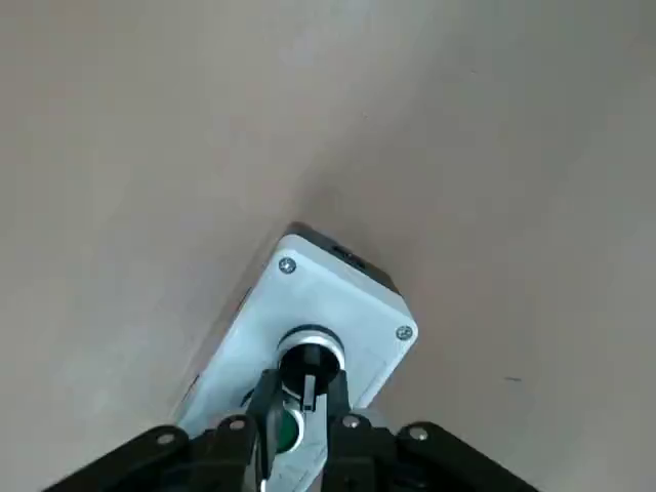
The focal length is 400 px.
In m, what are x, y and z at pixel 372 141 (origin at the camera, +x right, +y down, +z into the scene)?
(0.023, -0.057, 0.213)

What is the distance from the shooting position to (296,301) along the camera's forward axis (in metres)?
0.162

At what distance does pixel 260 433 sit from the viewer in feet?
0.377

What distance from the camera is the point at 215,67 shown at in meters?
0.202

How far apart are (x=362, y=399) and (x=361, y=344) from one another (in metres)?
0.027

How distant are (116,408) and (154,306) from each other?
0.244 ft

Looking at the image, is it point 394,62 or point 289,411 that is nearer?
point 289,411

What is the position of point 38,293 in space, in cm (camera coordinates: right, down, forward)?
(-16.8, 2.7, 22.8)

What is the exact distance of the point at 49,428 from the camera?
0.814ft

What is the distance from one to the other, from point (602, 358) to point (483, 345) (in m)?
0.077

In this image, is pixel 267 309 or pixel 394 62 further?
pixel 394 62

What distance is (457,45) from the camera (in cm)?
20.3

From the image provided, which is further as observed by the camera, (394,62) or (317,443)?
(394,62)

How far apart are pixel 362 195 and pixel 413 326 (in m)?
0.083

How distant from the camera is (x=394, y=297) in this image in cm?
18.0

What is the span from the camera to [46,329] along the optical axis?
23.3cm

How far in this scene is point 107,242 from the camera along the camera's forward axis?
0.728ft

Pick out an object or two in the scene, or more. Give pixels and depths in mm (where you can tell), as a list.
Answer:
- black button [304,350]: 157 mm
- green button [283,431]
